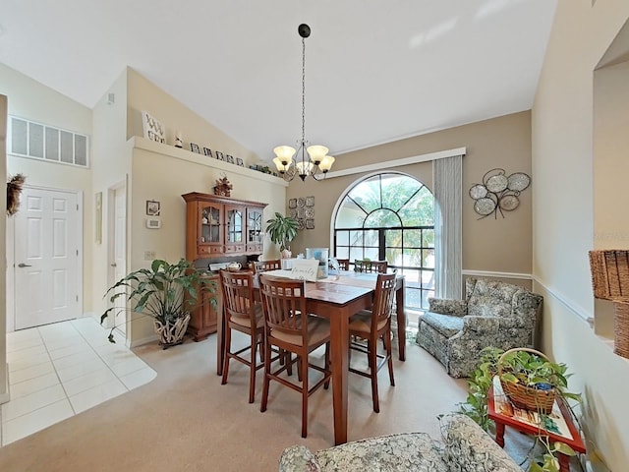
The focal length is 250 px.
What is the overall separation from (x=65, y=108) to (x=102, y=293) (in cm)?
303

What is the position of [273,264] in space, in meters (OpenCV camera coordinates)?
(-0.53, 0.36, 3.27)

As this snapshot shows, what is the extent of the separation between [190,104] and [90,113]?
195 cm

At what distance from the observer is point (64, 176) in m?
4.09

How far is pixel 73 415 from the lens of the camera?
1953 millimetres

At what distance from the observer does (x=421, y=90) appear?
3.09 m

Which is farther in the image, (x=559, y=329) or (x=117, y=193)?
(x=117, y=193)

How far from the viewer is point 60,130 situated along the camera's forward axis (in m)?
4.03

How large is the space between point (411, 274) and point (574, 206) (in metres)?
2.53

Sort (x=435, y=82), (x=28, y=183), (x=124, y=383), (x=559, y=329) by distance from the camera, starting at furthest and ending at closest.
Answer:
(x=28, y=183) > (x=435, y=82) > (x=124, y=383) > (x=559, y=329)

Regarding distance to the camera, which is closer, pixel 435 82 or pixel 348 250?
pixel 435 82

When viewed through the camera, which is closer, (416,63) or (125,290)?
(416,63)

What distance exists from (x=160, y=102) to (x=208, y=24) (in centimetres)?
147

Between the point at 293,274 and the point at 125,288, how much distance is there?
2.49 m

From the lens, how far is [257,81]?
3371mm

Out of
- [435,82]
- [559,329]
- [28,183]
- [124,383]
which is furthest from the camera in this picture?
[28,183]

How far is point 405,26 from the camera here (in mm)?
2410

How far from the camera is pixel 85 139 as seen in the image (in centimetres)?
429

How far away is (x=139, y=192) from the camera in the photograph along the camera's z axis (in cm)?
323

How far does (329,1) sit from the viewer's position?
2312 mm

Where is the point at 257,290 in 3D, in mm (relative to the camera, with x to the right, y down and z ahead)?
(-505, 479, 2227)

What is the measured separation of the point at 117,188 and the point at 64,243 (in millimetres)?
1474

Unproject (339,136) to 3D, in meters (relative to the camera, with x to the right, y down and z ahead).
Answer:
(0.41, -1.65, 4.19)
